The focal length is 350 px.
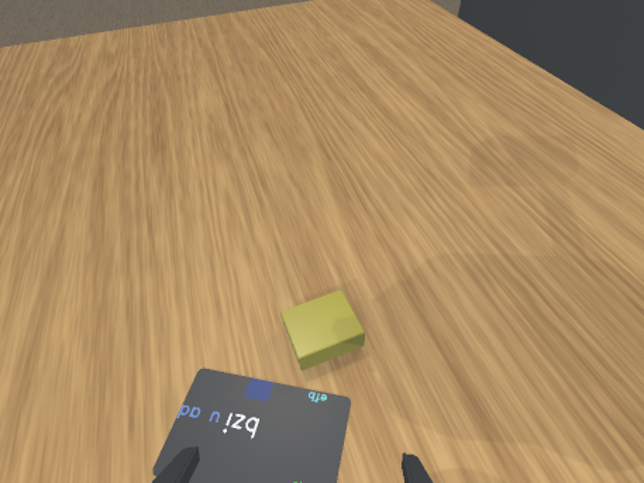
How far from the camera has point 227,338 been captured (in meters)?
0.203

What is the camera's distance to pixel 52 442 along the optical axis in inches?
6.67

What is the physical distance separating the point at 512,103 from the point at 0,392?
465 mm

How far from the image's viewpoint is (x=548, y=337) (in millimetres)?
190

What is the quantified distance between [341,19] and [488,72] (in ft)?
0.819

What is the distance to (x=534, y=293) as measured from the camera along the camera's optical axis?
8.30 inches

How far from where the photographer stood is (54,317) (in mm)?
222

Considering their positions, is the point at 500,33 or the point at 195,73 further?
the point at 500,33

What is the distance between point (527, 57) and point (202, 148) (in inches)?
21.16

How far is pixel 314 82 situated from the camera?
422 millimetres

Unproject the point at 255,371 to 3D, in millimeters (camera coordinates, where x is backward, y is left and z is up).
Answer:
(-188, 36, -73)

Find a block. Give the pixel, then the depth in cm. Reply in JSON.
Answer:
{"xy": [323, 328], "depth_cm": 18.5}

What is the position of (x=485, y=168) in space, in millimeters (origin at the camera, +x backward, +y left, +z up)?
(-299, -139, 59)

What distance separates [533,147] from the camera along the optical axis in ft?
1.033

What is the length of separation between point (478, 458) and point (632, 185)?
10.04 inches

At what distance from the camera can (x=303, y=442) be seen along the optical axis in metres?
0.160

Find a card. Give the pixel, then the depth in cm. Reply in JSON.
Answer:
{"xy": [261, 441], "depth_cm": 16.2}
